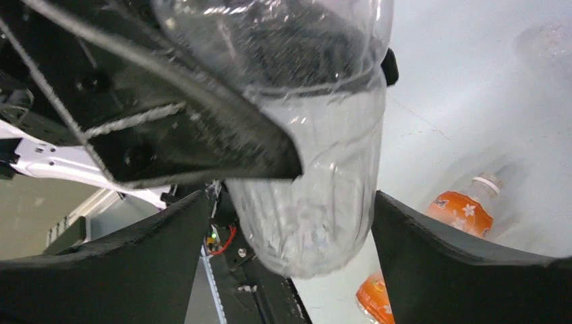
(1) How far left or right of the fingertips is the orange bottle seen at (461, 207)?
1: left 7.6 inches
2: right 7.6 inches
Solution: 2
(2) How far in front of the tool tip does the orange bottle seen at (461, 207) sit along the gripper's axis, ignoring sideways offset?
1: 3.2 inches
2: 6.7 inches
Solution: 1
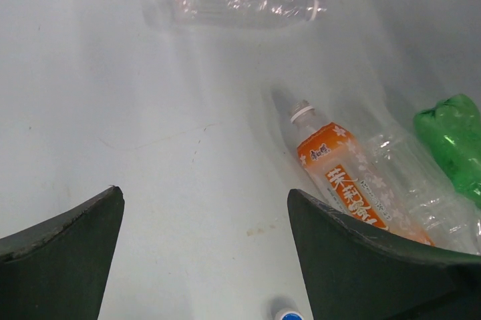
(3) How far left or right of the fingertips is the green bottle?
1: left 11.0 inches
2: right 11.0 inches
Solution: 2
(4) How far in front of the tool tip does the green bottle sit along the gripper's axis, ignoring sideways offset?
1: 10.5 inches
2: 5.7 inches
Solution: 2
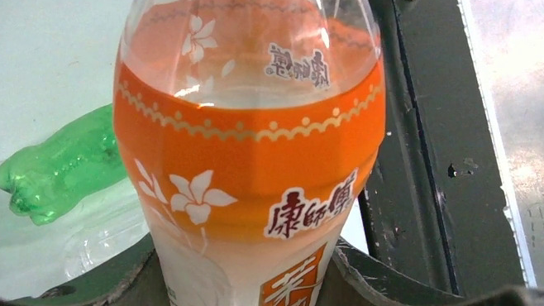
(5) How far left or right of the fingertips is the green bottle?
1: right 5.7 inches
2: left 5.7 inches
Solution: 2
(6) How far in front of the tool tip does the green bottle sit along the gripper's axis, ignoring sideways offset?
1: 3.7 inches
2: 12.2 inches
3: 6.7 inches
Solution: 1
